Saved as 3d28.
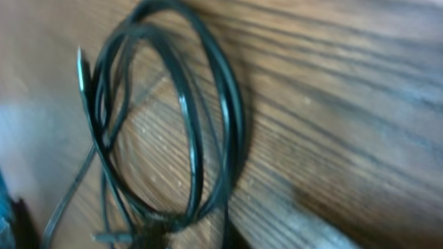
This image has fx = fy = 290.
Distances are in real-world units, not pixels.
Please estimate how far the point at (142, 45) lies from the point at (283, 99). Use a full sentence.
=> The point at (142, 45) and the point at (283, 99) sit about 9.6 centimeters from each other.
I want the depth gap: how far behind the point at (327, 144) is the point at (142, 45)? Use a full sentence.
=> The depth of the point at (142, 45) minus the depth of the point at (327, 144) comes out to 6.7 centimeters.
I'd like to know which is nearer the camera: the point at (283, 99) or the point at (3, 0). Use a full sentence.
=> Of the point at (283, 99) and the point at (3, 0), the shallower in depth is the point at (283, 99).
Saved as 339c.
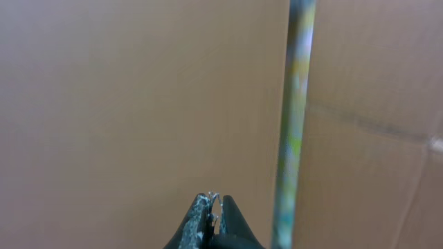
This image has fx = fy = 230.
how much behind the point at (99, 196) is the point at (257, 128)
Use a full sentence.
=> Compared with the point at (99, 196), the point at (257, 128) is farther from the lens by 13.0 centimeters.
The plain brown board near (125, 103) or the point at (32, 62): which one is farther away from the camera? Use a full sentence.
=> As for the plain brown board near (125, 103) and the point at (32, 62), the farther away is the plain brown board near (125, 103).
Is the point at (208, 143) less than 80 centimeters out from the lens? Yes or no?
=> yes
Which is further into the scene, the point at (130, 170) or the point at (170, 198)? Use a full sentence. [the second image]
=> Between the point at (130, 170) and the point at (170, 198), the one lying at greater depth is the point at (170, 198).
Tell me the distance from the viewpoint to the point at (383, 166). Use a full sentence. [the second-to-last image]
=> The estimated depth of the point at (383, 166) from the camera is 8.7 centimeters.
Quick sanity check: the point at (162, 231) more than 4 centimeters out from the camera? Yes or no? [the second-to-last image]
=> yes
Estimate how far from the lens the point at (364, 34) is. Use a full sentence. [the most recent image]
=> The point at (364, 34) is at a depth of 35.3 centimeters.
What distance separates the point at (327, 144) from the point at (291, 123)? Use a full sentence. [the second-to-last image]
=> A straight line from the point at (327, 144) to the point at (291, 123) would be 1.5 centimeters long.
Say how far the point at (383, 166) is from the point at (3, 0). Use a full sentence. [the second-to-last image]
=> A string stretched from the point at (383, 166) to the point at (3, 0) would measure 52.8 centimeters.
